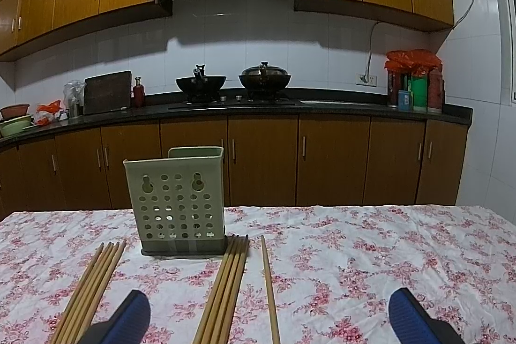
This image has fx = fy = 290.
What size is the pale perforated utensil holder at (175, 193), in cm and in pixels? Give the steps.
Actual span ≈ 15.3 cm
Opposite edges: (172, 148), (175, 253)
Span in the image = √((175 − 172)² + (253 − 148)²) = 105 px
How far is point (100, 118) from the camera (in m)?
1.46
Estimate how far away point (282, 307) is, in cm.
30.7
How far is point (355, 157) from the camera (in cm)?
158.0
